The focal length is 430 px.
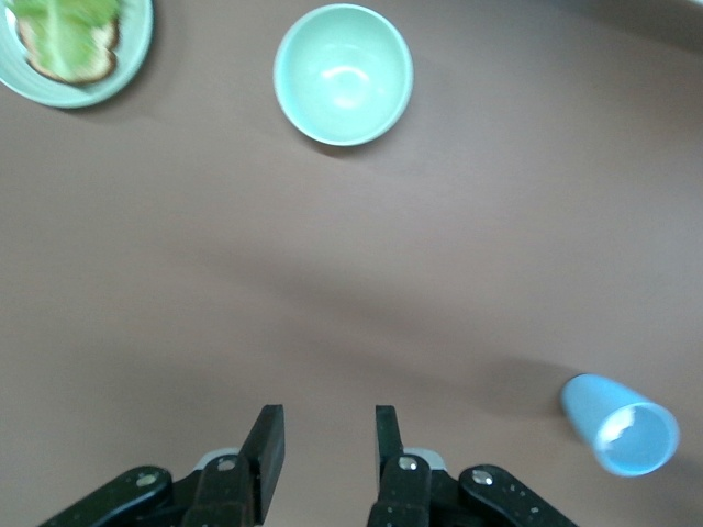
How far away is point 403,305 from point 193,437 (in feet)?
1.037

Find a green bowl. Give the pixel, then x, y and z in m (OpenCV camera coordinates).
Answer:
(342,74), at (-0.014, -0.211, 0.461)

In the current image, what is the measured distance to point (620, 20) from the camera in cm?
45.9

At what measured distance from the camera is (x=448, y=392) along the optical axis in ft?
1.725

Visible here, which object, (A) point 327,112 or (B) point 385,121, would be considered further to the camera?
(A) point 327,112

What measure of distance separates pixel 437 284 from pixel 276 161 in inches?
9.31

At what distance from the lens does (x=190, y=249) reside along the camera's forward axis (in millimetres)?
504

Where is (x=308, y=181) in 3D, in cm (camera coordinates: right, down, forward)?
(-5.4, -10.0, 49.1)

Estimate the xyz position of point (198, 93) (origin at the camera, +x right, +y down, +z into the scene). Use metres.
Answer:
(-0.177, -0.197, 0.478)

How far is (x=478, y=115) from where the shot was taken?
47.6 centimetres

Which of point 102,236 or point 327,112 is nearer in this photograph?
point 327,112

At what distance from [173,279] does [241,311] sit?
0.295ft

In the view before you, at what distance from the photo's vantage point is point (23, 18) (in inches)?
17.47

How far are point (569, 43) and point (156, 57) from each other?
0.458m

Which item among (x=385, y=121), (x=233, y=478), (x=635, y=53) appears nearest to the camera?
(x=233, y=478)

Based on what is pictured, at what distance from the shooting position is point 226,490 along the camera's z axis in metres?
0.103

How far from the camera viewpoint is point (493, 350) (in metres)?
0.517

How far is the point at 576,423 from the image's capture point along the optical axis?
48.2 centimetres
